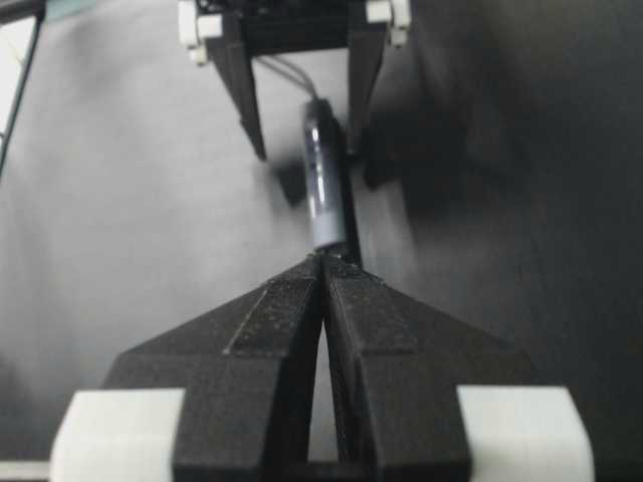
the depth at the hub at pixel (324, 191) in centimeters?

39.5cm

Quick one: depth of pixel (638, 48) in centimeters?

41.4cm

Find the real distance, not the image one, between pixel (524, 306) and the hub at pixel (324, 191). [centimeters]

13.4cm

